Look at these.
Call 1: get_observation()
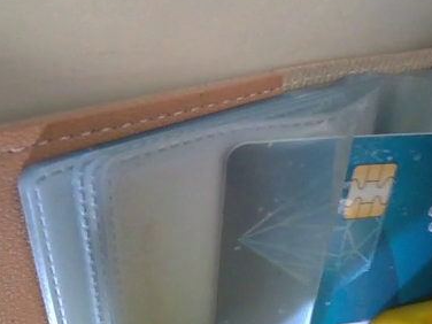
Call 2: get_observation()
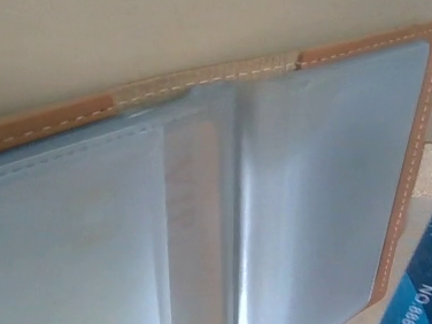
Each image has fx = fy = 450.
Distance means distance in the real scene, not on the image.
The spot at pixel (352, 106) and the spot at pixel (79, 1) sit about 6.9 cm from each other.
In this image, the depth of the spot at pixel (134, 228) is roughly 8.6 cm.
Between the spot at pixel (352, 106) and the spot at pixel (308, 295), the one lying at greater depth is the spot at pixel (308, 295).
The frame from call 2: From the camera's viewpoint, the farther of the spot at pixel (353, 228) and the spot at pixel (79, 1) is the spot at pixel (353, 228).
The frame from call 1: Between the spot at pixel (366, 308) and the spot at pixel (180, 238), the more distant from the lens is the spot at pixel (366, 308).
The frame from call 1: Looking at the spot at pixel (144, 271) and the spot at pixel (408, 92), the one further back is the spot at pixel (408, 92).
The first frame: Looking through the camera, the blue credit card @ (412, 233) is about 9.1 cm away.
